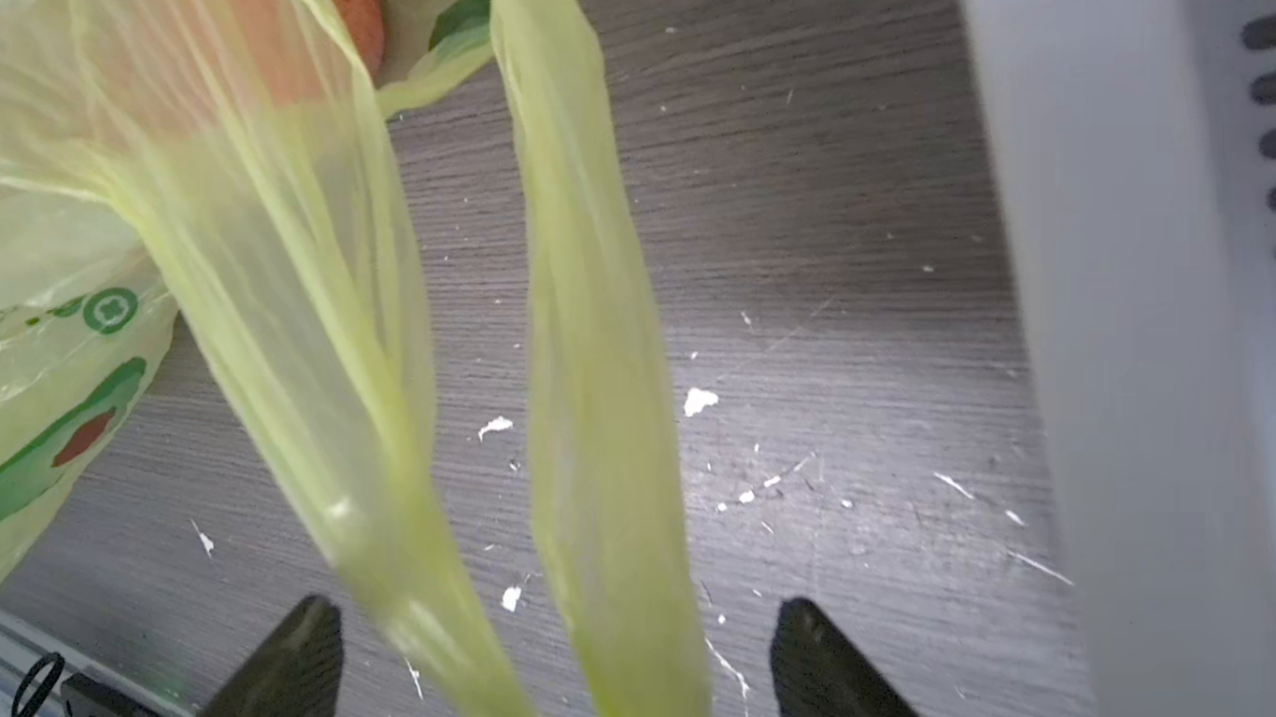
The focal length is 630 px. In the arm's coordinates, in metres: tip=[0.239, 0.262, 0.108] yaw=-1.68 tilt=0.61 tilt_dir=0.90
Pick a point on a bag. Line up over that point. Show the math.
Bag: at (149, 76)
Spot straight below the gripper: (749, 421)
Error right in the picture ≈ -0.074 m
Error up in the picture ≈ 0.077 m
Picture right, in the arm's axes = (cos(yaw), sin(yaw)) = (cos(-1.68), sin(-1.68)) = (-0.109, -0.994)
Picture up, in the arm's axes = (-sin(yaw), cos(yaw)) = (0.994, -0.109)
Move = error right × picture right + error up × picture up = -0.074 × (-0.109, -0.994) + 0.077 × (0.994, -0.109) = (0.085, 0.065) m
Goal = tip + move = (0.239, 0.262) + (0.085, 0.065) = (0.324, 0.327) m
Distance to move = √(0.085² + 0.065²) = 0.107 m
Lined up already (within 0.02 m)? 0.107 ≥ 0.02, so no
